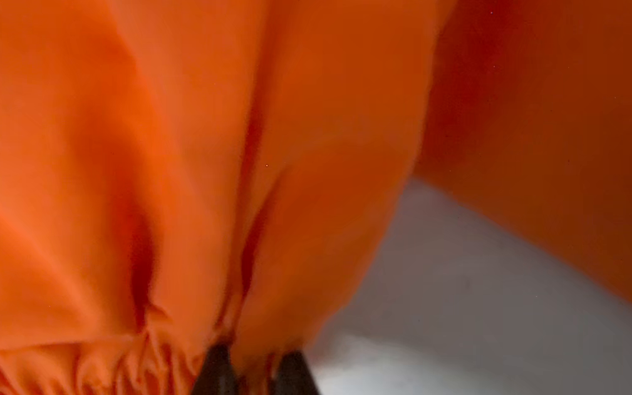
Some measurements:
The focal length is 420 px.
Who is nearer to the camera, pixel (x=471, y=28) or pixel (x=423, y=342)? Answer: pixel (x=471, y=28)
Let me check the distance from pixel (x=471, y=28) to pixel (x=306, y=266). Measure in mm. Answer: 56 mm
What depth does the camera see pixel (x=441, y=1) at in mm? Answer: 83 mm
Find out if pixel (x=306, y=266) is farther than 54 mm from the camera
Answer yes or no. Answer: yes
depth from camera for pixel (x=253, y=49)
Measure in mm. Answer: 78 mm
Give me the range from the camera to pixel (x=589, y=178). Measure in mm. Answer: 92 mm
